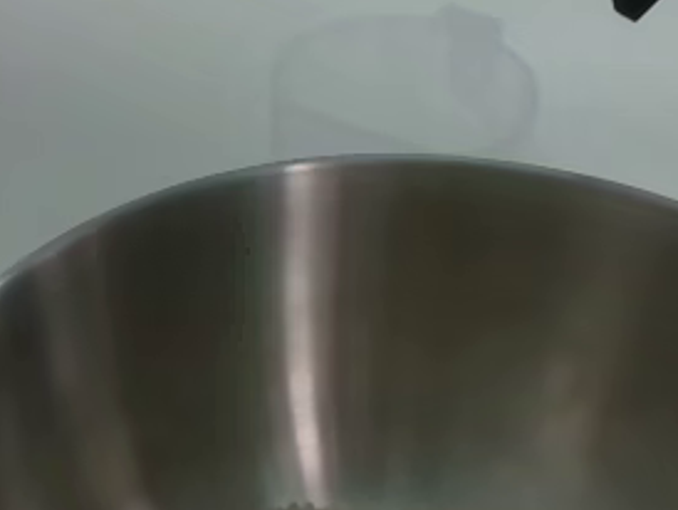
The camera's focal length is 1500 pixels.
lens-to-bowl @ [45, 384] distance ... 32.4cm
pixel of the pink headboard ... no pink headboard in view
camera-to-pixel [317, 508] distance ... 37.5cm
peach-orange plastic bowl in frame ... NO
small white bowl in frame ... NO
